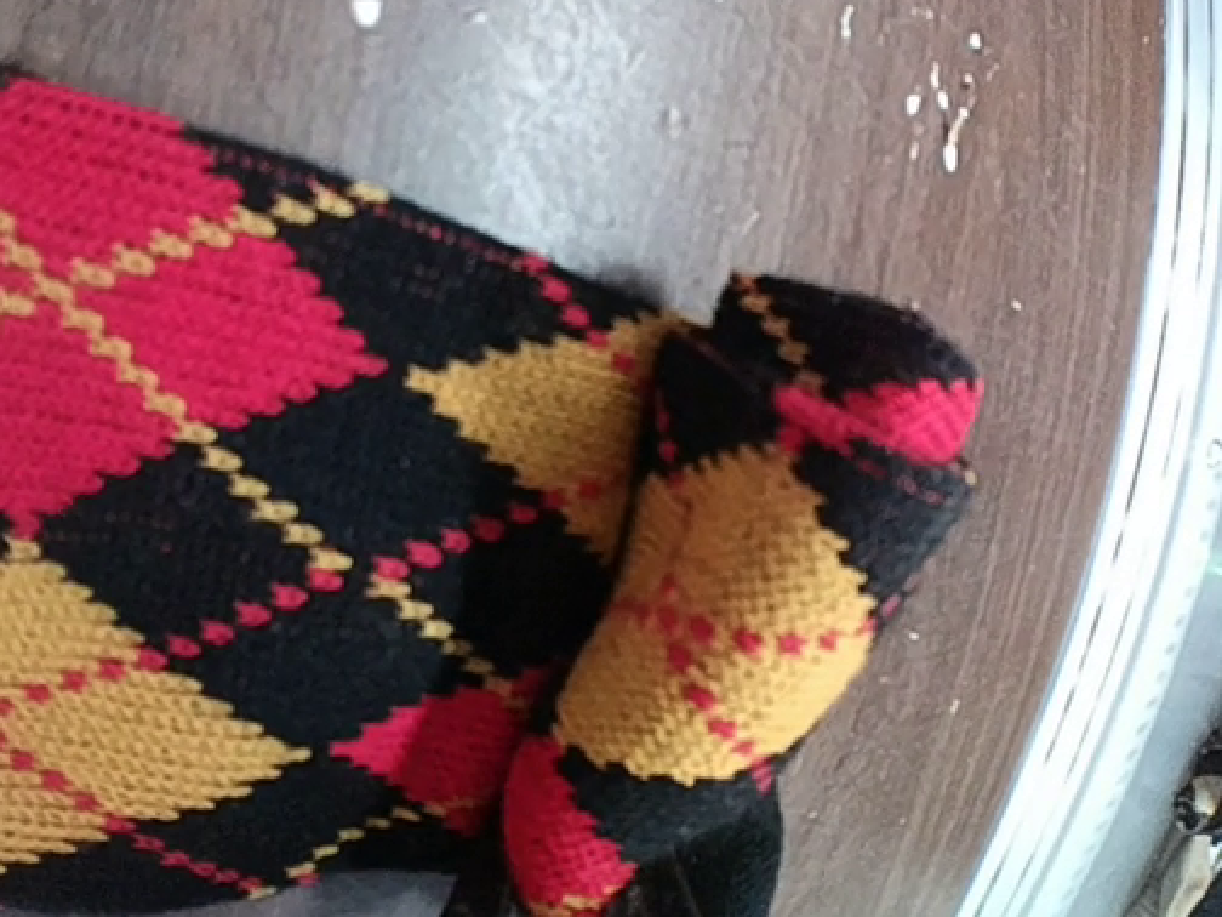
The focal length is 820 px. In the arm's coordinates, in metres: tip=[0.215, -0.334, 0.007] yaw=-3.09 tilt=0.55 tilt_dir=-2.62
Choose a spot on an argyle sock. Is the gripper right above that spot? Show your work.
Argyle sock: pixel (243, 532)
Going straight down, the gripper lands at: (542, 811)
Error right in the picture ≈ -0.034 m
Error up in the picture ≈ 0.048 m
Picture right, in the arm's axes = (cos(yaw), sin(yaw)) = (cos(-3.09), sin(-3.09)) = (-0.999, -0.052)
Picture up, in the arm's axes = (-sin(yaw), cos(yaw)) = (0.052, -0.999)
Move = error right × picture right + error up × picture up = -0.034 × (-0.999, -0.052) + 0.048 × (0.052, -0.999) = (0.036, -0.046) m
Target = tip + move = (0.215, -0.334) + (0.036, -0.046) = (0.251, -0.380) m
Distance to move = √(0.036² + (-0.046)²) = 0.058 m
Lined up (within 0.02 m)? 0.058 ≥ 0.02, so no
